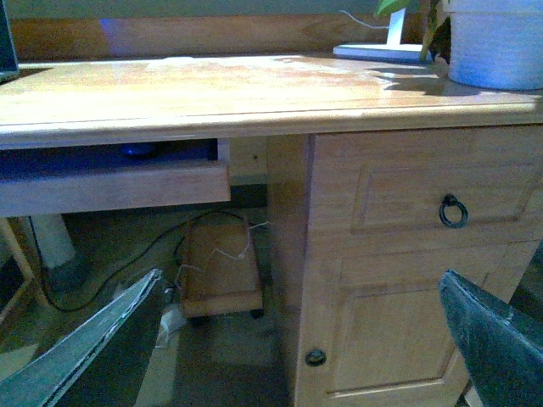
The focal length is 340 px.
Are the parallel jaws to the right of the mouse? yes
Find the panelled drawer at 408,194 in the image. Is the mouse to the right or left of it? left
